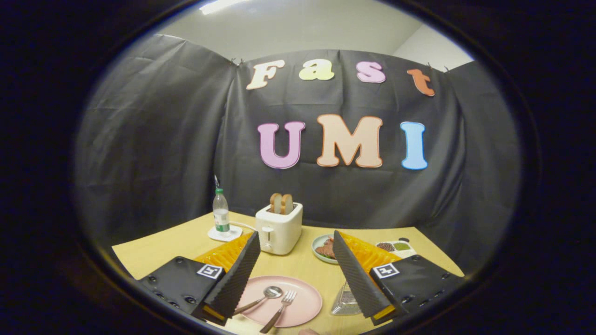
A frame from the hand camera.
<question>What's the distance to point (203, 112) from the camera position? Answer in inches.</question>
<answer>About 32.3 in.</answer>
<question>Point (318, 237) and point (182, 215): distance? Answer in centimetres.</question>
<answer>It's about 88.5 cm.</answer>
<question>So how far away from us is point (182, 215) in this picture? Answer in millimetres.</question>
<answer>Point (182, 215) sits about 753 mm away.</answer>
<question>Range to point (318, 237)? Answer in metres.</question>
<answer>Close to 0.548 m.</answer>
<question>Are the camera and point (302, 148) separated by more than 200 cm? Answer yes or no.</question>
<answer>no</answer>
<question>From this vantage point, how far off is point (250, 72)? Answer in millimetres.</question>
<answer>Looks like 893 mm.</answer>
